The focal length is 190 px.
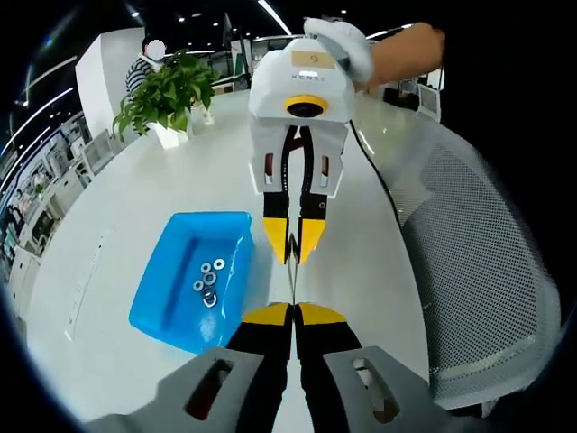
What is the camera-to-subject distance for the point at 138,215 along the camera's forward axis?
32.0 centimetres

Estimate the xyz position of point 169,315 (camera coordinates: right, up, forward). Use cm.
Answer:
(-15.4, -12.3, 18.0)

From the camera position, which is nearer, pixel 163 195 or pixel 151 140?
pixel 163 195

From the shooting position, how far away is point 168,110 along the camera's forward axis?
42.9cm

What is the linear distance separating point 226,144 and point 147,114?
0.291m

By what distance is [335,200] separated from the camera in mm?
312

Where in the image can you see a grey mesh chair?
(477, 271)

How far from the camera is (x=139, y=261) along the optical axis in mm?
239

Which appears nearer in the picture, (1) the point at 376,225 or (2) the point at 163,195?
(1) the point at 376,225

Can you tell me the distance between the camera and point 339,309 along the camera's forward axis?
0.621 feet

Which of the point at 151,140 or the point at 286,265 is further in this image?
the point at 151,140

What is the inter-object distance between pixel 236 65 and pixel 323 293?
6.665 feet

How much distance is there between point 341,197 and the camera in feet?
1.045

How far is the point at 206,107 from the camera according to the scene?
0.546 metres

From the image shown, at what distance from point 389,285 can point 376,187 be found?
199mm

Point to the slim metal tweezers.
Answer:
(293, 281)

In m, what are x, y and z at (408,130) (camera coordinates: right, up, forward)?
(0.226, 0.168, 0.290)

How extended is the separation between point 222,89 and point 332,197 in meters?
3.068

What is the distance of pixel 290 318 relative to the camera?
95 mm
